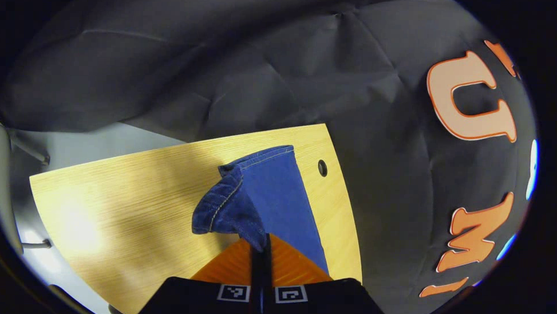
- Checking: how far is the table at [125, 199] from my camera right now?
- ~7 inches
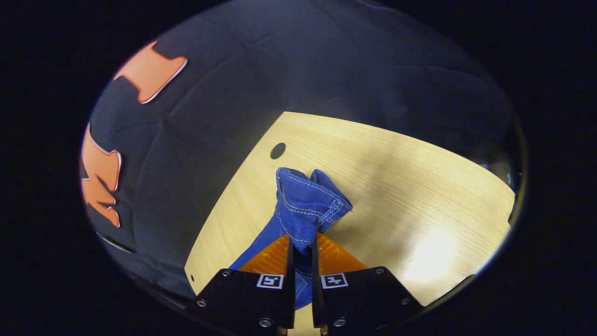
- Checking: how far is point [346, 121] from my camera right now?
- ~12 inches
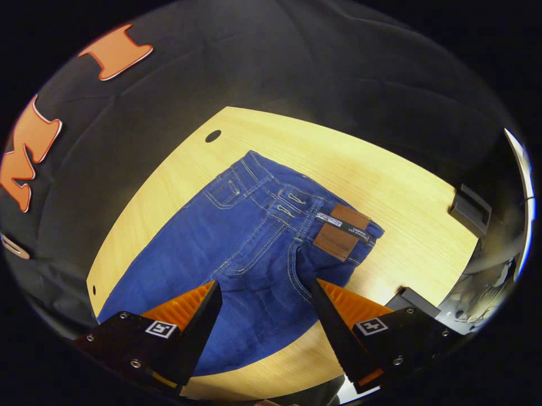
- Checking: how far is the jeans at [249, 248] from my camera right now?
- ~9 inches
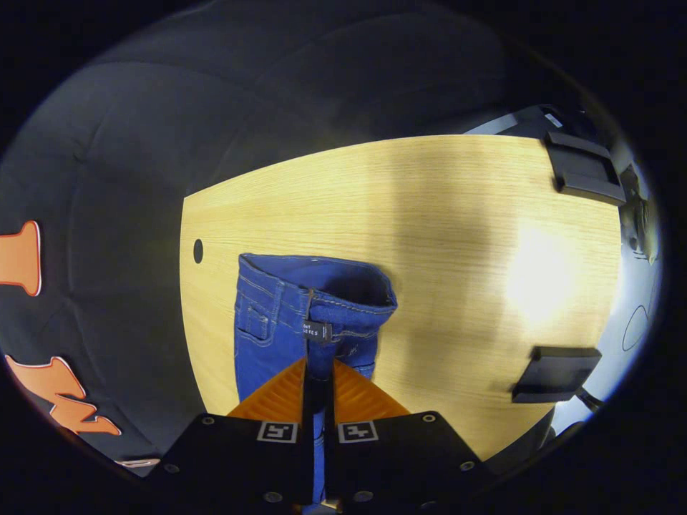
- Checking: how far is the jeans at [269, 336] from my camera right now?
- ~10 inches
